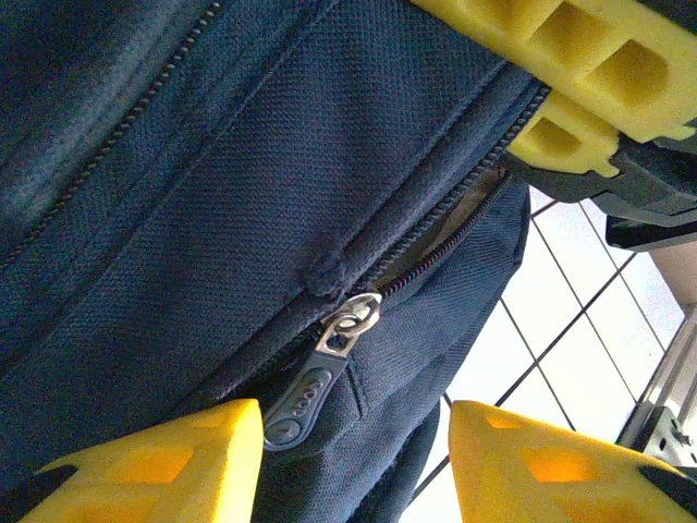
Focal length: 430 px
depth from camera for the surface at [634, 214] Maybe 9.2 cm.
Is the camera more than 5 cm away from the surface at [373, 158]? yes
Is distance camera to the surface at [499, 78] smaller than 16 cm? yes
Which is the more faraway one, the surface at [27, 333] or the surface at [684, 373]? I'd go with the surface at [684, 373].
Let me know the depth of the surface at [670, 125]. 6.6 cm from the camera.
Tell me the distance from the camera to the surface at [239, 106]. That's 7.6 cm.
